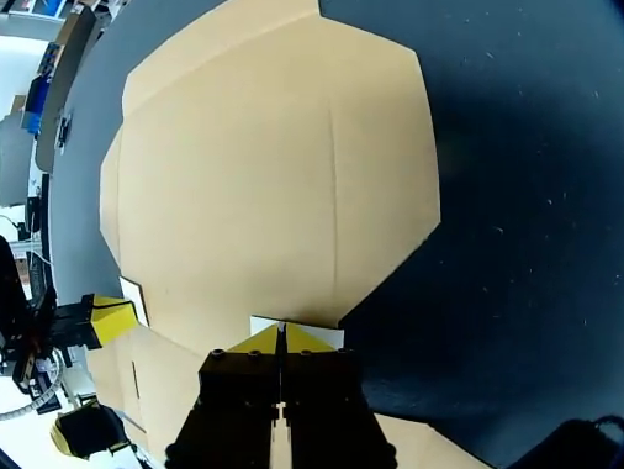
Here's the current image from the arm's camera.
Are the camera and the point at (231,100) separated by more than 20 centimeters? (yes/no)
No.

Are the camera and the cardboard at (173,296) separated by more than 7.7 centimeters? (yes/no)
Yes.

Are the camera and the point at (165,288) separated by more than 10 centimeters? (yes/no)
Yes.

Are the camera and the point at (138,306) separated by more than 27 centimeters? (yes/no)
No.

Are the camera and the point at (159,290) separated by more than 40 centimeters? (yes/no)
No.

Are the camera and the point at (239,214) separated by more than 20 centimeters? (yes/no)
No.

